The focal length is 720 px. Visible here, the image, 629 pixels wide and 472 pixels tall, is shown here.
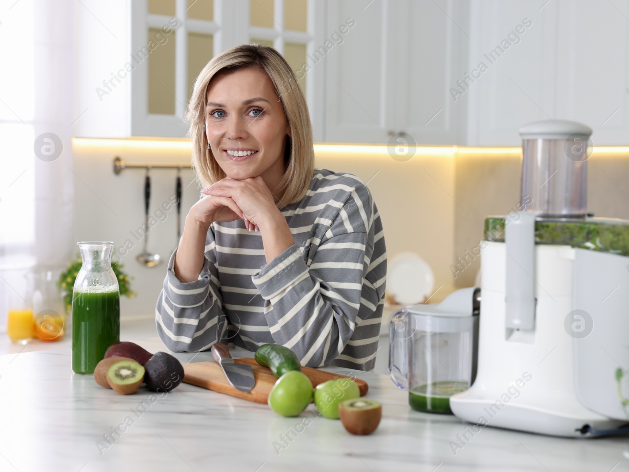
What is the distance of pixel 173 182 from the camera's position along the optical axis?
275 centimetres

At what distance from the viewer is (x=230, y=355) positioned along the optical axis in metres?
1.34

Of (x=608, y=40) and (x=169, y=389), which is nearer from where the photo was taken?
(x=169, y=389)

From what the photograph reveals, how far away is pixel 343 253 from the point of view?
1368 mm

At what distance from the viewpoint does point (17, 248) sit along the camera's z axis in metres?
2.31

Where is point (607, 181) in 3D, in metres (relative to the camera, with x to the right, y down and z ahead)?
(1.18, -0.22, 2.89)

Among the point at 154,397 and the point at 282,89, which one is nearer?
the point at 154,397

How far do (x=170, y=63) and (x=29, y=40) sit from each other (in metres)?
0.44

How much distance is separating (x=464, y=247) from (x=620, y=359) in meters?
2.71

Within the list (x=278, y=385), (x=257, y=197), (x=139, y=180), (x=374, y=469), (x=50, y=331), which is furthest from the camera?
(x=139, y=180)

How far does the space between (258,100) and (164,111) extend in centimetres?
98

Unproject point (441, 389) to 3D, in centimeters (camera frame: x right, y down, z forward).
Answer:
(17, 21, 98)

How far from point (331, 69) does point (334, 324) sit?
1681mm

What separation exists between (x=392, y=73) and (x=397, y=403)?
2.14 meters

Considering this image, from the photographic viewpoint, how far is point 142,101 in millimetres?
2332

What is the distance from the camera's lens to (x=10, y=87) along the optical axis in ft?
7.47

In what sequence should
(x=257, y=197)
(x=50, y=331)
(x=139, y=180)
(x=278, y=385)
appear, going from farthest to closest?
1. (x=139, y=180)
2. (x=50, y=331)
3. (x=257, y=197)
4. (x=278, y=385)

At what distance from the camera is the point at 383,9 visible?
2916 millimetres

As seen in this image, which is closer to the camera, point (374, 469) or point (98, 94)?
point (374, 469)

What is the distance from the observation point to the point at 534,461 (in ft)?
2.62

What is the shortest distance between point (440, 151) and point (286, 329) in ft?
7.81

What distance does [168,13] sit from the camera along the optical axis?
2.36 metres

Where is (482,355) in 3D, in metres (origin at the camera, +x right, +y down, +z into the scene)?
(0.22, 0.16, 0.94)
